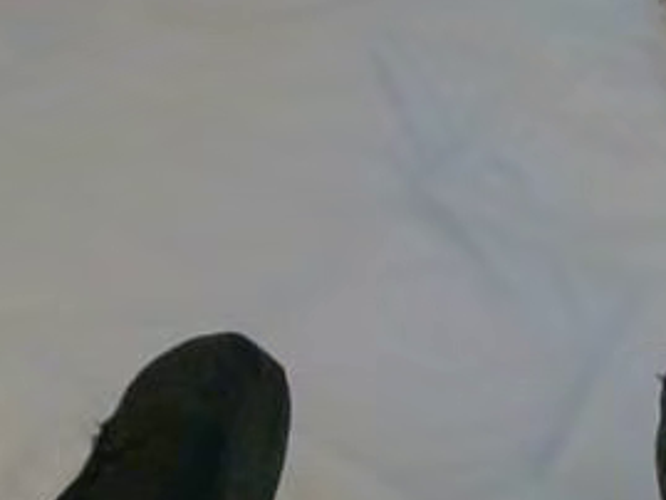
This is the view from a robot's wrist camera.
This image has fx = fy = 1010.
(1) For this image, determine the depth of the point at <570, 461>. (Unit: centimeters)
Solution: About 30.8 centimeters.
(2) Which is the closer of the two, the point at <85, 132> or the point at <622, 275>?
Solution: The point at <622, 275>.
(3) Quick one: depth of the point at <266, 233>, in centimeters?
Solution: About 38.7 centimeters.
(4) What's the depth of the point at <231, 263> in this frame, in centimeters?
Solution: About 37.8 centimeters.
(5) is the point at <523, 498> further away than 40 centimeters from cam
Solution: No.
